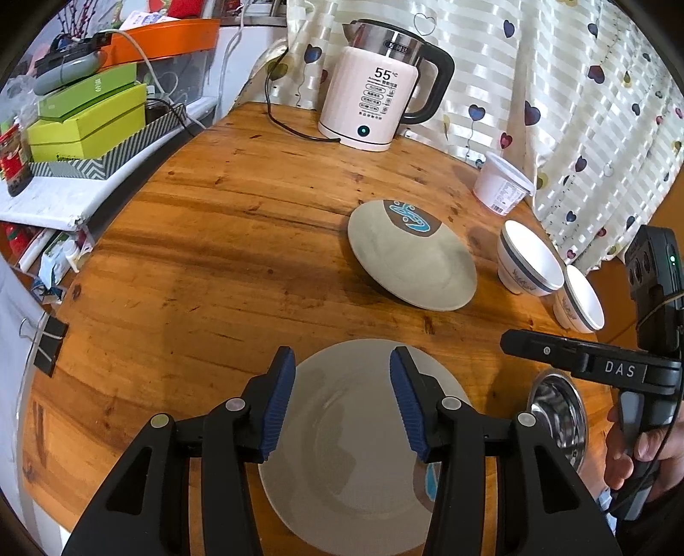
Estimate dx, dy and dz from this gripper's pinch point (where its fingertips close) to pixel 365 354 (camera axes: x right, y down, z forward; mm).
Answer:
(18, 12, 46)

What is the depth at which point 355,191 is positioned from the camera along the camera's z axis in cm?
32.2

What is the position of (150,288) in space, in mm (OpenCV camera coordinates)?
(-156, 2, 175)

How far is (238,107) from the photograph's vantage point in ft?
1.432

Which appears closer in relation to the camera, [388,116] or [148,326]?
[148,326]

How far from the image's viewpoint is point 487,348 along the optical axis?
0.757 ft

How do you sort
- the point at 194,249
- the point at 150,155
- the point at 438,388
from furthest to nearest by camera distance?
the point at 150,155
the point at 194,249
the point at 438,388

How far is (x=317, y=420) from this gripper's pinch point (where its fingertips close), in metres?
0.056

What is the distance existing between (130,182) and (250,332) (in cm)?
34.2

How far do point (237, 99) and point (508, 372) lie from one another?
621mm

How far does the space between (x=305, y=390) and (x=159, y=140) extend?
1.495ft

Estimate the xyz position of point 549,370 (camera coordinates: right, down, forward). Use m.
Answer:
(0.202, 0.081, 0.184)

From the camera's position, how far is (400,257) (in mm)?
261

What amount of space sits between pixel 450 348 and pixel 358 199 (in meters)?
0.204

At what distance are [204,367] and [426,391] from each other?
0.473 ft

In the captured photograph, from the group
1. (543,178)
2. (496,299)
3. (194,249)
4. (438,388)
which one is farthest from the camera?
(543,178)

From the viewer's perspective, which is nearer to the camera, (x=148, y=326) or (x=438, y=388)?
(x=438, y=388)

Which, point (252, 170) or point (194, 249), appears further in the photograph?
point (252, 170)

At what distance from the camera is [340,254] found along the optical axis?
25.0 centimetres

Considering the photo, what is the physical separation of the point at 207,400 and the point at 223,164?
286mm

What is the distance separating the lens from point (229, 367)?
16.2cm

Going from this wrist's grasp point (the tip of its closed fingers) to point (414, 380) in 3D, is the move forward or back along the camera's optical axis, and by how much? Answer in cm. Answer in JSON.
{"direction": "back", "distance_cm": 3.9}

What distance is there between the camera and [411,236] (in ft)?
0.933

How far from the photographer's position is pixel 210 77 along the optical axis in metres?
0.432

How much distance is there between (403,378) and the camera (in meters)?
0.096

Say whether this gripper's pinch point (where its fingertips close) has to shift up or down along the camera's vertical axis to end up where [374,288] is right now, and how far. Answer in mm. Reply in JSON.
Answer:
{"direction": "up", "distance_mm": 33}

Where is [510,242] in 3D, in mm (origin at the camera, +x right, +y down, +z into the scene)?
(197, -50, 254)
